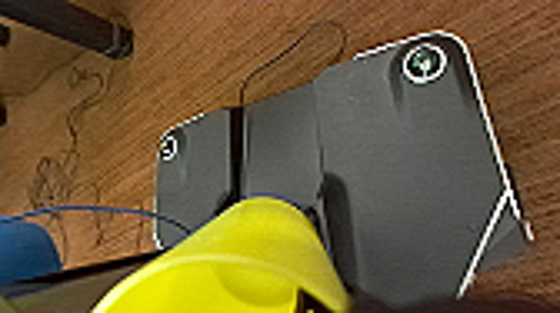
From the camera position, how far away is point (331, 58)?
672 mm

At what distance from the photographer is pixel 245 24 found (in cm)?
86.2

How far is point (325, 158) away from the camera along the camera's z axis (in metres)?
0.488

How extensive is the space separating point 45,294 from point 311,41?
677 mm

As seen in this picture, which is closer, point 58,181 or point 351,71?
point 351,71

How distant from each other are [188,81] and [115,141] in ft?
1.321

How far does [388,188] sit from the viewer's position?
43.2 centimetres

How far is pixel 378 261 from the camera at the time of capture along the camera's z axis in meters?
0.416

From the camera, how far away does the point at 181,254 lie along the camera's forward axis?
109 millimetres

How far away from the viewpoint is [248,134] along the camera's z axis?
0.650 metres

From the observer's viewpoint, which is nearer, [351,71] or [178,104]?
[351,71]

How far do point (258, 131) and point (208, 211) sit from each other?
194 millimetres

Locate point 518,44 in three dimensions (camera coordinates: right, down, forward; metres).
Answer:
(0.382, -0.179, 0.480)

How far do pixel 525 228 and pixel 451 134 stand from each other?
0.145 meters

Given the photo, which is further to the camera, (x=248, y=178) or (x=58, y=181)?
(x=58, y=181)

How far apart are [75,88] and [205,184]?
100.0cm

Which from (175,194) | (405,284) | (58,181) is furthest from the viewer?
(58,181)

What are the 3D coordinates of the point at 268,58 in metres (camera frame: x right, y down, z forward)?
(-0.029, -0.257, 0.783)

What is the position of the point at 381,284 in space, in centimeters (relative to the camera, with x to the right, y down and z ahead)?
(13.8, 17.4, 40.8)

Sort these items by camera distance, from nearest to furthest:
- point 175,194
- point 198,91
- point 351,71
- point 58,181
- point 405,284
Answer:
point 405,284 → point 351,71 → point 175,194 → point 198,91 → point 58,181

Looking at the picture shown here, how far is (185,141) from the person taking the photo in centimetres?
69.0

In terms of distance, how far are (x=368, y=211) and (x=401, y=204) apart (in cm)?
4.7

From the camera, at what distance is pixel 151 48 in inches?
41.70
